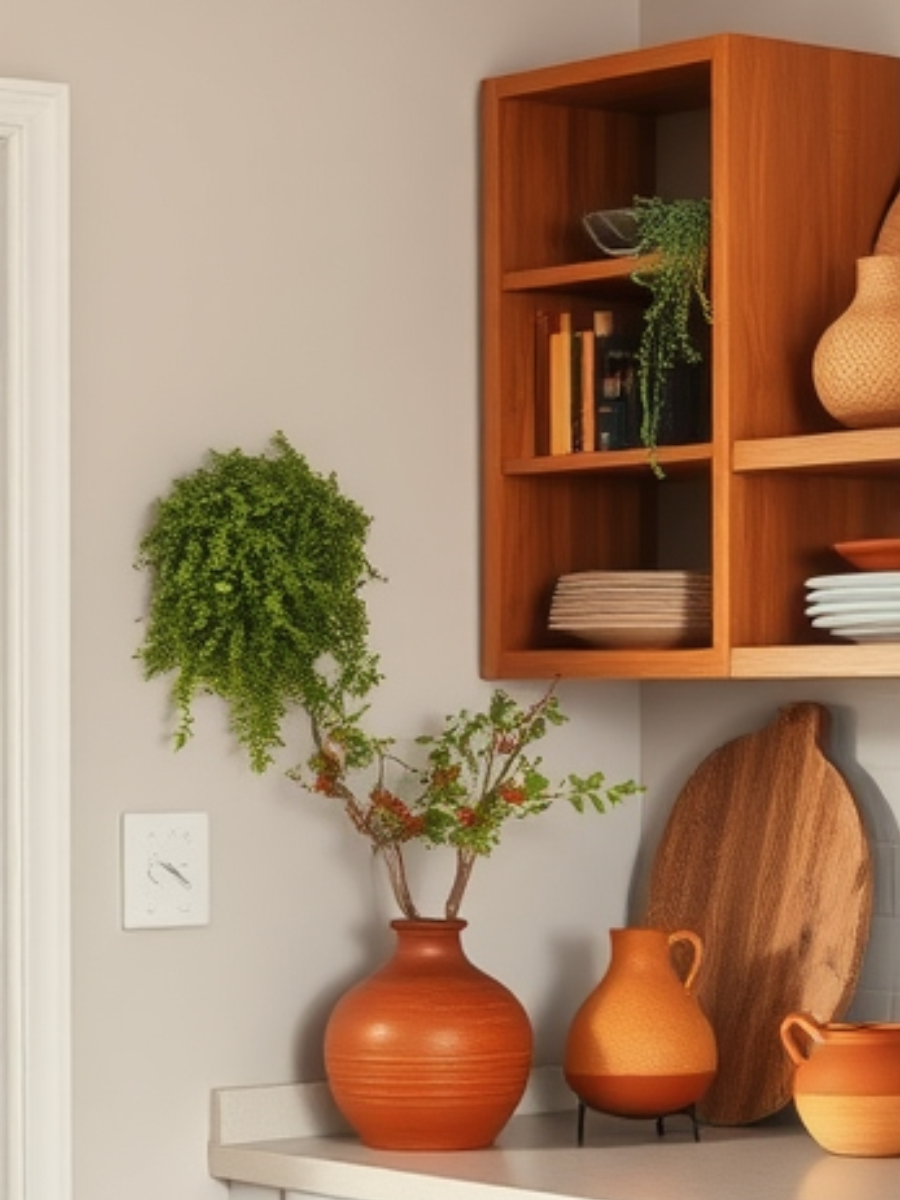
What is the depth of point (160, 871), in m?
4.188
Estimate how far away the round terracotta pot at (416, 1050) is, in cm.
416.8
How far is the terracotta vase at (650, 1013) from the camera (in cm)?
427.0
